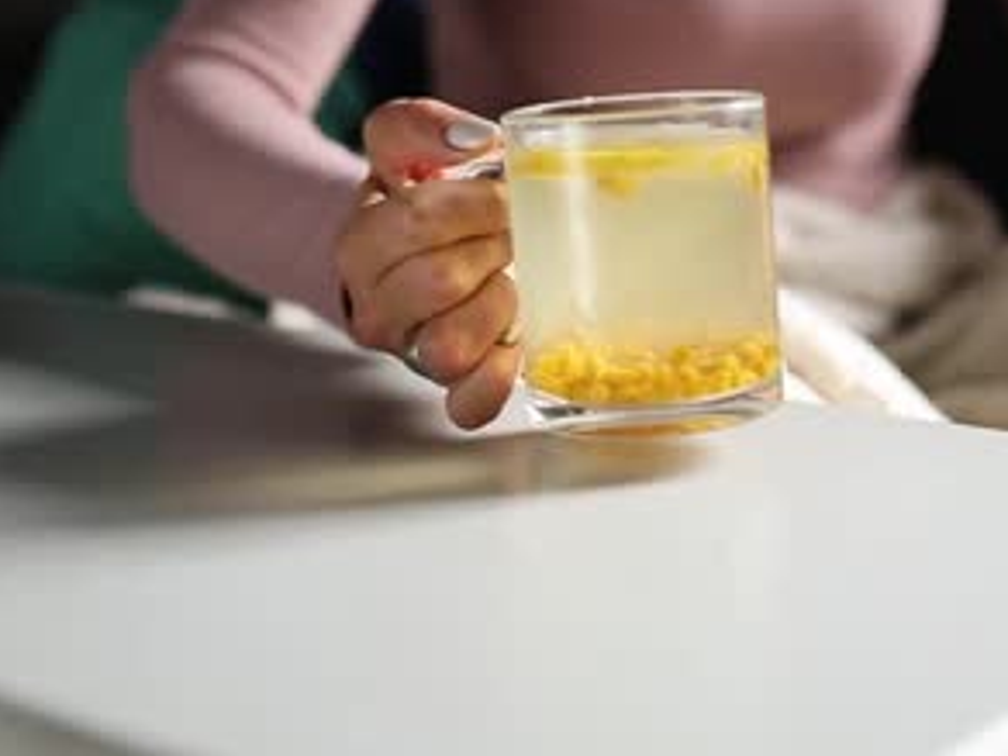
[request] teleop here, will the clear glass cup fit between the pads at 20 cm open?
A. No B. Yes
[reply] B.
